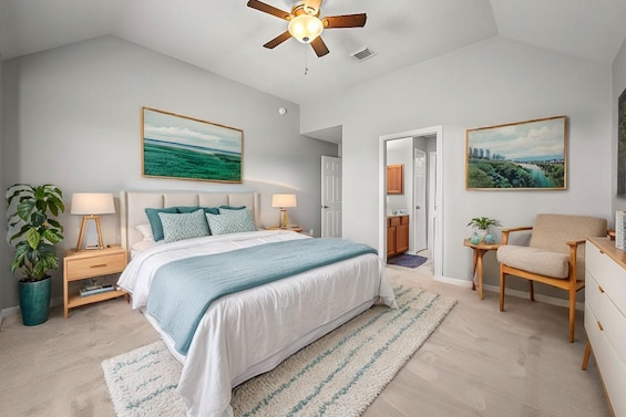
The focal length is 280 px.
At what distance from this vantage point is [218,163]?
4.16m

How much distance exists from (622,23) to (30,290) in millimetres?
5348

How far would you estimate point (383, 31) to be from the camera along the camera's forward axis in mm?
3137

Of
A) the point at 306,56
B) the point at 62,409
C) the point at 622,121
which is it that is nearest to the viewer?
the point at 62,409

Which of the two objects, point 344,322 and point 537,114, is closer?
point 344,322

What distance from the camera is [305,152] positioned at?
18.5 feet

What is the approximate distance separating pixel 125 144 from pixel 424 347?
3.80 m

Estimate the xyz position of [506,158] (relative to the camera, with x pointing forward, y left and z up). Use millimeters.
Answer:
(3330, -2252, 588)

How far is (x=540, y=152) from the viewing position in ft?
10.3

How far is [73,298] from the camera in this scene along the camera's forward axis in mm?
2708

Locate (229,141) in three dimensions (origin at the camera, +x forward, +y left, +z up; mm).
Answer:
(4291, 1319, 1070)

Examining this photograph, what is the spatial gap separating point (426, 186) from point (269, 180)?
3.39m

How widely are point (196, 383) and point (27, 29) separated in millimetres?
3242

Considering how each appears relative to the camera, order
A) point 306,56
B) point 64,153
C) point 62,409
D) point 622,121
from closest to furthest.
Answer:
point 62,409
point 622,121
point 64,153
point 306,56

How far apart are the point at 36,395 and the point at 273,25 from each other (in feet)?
11.8

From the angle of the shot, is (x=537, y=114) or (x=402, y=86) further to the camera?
(x=402, y=86)

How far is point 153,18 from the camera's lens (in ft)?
9.29

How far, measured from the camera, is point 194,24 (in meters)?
2.95

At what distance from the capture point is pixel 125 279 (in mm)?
2595

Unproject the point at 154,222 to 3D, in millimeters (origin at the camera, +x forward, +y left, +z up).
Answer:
(3072, 1802, -159)

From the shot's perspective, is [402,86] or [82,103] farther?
[402,86]

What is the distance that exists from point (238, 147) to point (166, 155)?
114cm

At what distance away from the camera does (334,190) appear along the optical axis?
245 inches
